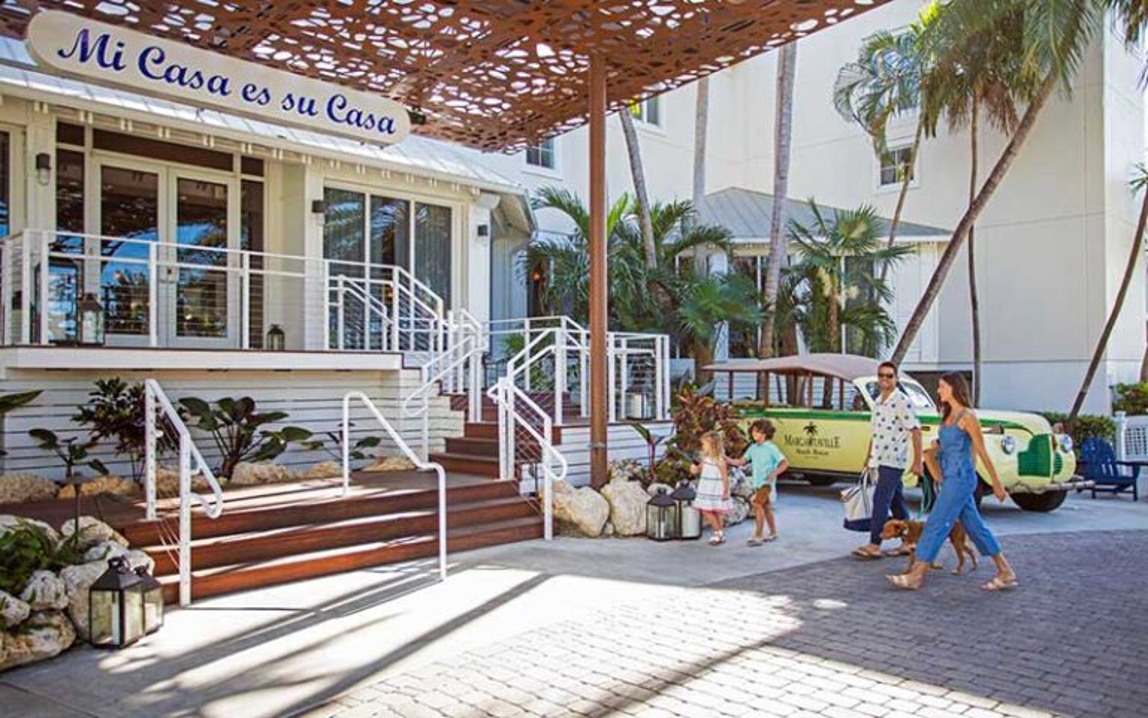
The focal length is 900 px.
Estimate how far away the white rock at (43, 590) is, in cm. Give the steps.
Edges: (18, 596), (67, 595)
Real span ~ 30.9 cm
Span in the image = sqrt((67 - 18)**2 + (596 - 595)**2) = 49 px
Distance = focal length * real span / span in the image = 900 * 30.9 / 49 = 567.6 cm
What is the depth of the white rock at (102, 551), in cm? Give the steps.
Edges: (83, 556), (127, 546)
Real span ~ 30.8 cm
Span in the image = sqrt((127 - 83)**2 + (556 - 546)**2) = 45 px
Distance = focal length * real span / span in the image = 900 * 30.8 / 45 = 616.0 cm
